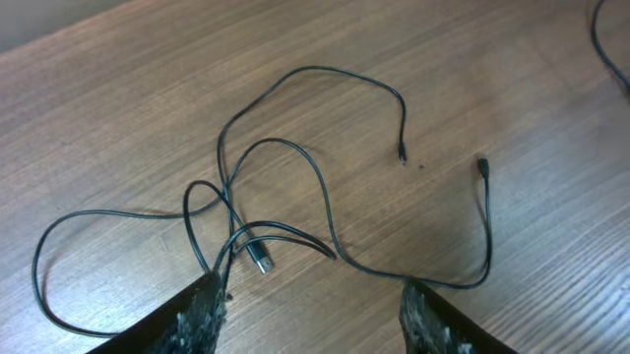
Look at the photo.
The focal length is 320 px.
farther item, point (295, 338) vs point (193, 286): point (295, 338)
viewer distance to point (456, 232): 31.7 centimetres
point (308, 264) camera depth: 30.3 centimetres
